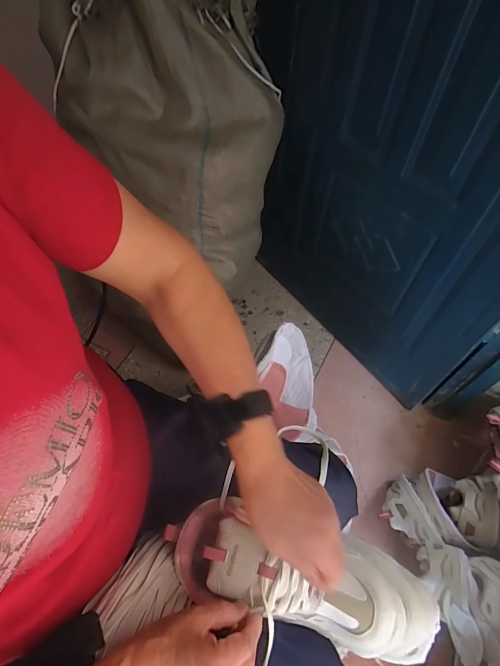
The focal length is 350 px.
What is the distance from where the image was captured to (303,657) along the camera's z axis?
0.324 m

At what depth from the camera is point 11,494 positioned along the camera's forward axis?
0.177 meters

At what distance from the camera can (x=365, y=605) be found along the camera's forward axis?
330 mm

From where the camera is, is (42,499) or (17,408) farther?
(42,499)

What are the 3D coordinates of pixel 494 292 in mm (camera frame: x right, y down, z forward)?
(440, -66, 685)

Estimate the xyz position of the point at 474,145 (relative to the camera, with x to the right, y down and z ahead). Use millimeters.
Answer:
(345, -286, 606)

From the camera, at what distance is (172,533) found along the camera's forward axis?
0.359 meters

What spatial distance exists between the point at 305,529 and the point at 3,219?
0.283m

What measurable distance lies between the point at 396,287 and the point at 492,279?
0.195 m

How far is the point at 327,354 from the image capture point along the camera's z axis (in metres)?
1.086

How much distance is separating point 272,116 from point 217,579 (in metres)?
0.929

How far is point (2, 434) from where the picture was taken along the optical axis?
171 millimetres

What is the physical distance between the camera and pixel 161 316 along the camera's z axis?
0.314m

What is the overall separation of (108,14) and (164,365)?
0.891 metres

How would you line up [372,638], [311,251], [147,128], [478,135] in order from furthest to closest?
[311,251], [147,128], [478,135], [372,638]

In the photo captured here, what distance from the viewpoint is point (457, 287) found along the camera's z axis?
0.723 meters

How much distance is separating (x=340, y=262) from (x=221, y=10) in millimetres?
710

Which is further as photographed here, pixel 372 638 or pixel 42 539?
pixel 372 638

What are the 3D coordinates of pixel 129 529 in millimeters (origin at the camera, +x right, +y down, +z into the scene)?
(-133, 218, 358)

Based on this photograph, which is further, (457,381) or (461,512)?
(457,381)

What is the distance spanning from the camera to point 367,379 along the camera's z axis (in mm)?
1041

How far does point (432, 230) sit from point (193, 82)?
2.134 ft

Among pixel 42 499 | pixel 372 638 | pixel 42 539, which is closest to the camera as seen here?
pixel 42 499
